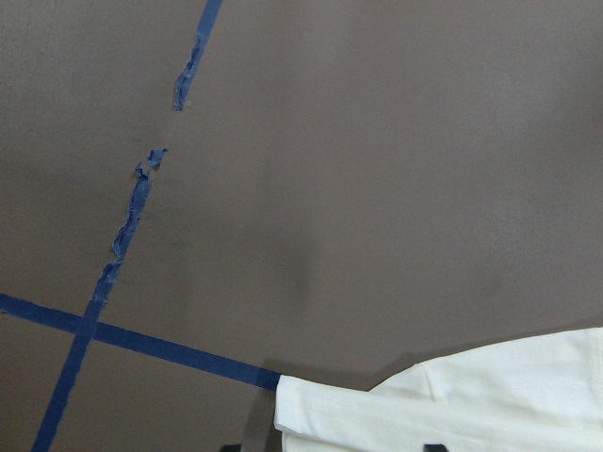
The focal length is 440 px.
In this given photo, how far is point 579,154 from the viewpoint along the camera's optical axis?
28.9 cm

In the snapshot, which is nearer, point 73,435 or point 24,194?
point 73,435

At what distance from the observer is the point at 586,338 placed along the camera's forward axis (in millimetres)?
258

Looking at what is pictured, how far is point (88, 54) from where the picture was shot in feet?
0.943

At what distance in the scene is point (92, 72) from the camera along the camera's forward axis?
0.933ft

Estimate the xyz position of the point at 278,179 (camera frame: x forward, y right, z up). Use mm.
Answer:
(273, -15, 31)

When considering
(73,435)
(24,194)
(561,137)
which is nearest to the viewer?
(73,435)

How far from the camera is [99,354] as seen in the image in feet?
0.798

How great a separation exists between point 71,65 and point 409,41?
8.92 inches

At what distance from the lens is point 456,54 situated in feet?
0.993

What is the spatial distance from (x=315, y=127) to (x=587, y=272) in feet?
0.630

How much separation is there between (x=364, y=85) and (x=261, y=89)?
68mm

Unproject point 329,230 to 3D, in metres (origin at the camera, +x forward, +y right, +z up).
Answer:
(0.267, 0.017, -0.001)

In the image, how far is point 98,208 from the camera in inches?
10.36

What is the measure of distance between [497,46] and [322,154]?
0.150 meters

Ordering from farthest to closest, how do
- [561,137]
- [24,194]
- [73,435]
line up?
1. [561,137]
2. [24,194]
3. [73,435]

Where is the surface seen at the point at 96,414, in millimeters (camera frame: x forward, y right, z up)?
(236, -111, -100)

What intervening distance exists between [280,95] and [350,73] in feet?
0.164

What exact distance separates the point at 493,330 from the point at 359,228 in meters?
0.098

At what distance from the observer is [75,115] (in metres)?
0.277

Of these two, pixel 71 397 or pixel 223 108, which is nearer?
pixel 71 397

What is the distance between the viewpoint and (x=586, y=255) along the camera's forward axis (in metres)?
0.272

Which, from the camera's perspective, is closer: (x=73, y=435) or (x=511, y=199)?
(x=73, y=435)
